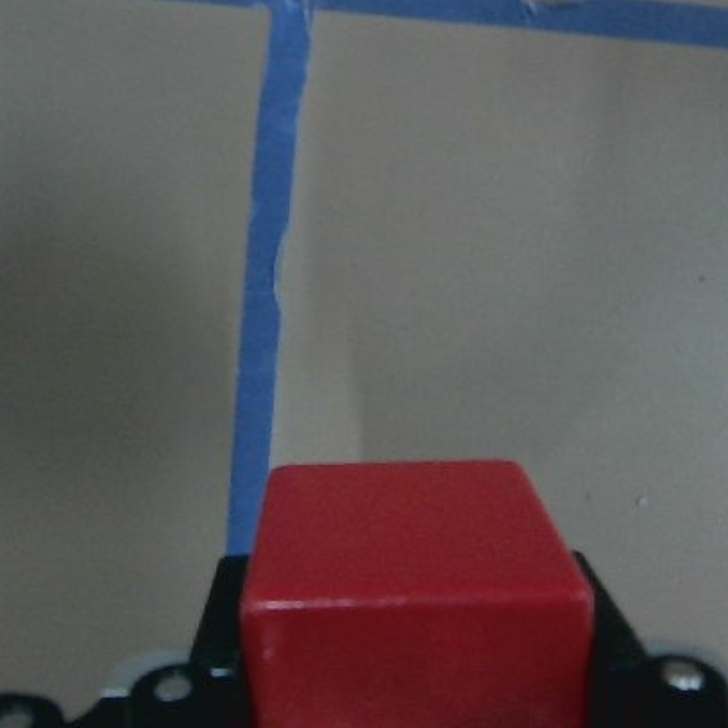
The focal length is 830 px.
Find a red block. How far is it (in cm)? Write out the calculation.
Pixel: (419, 594)
Edges: (244, 594), (591, 594)
Span in the image = 591 − 244 = 347 px
Actual span ≈ 5.3 cm
Depth = focal length × actual span / span in the image = 830 × 5.3 / 347 = 12.7 cm
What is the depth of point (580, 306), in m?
0.219
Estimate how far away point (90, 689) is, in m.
0.230
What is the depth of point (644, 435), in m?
0.228
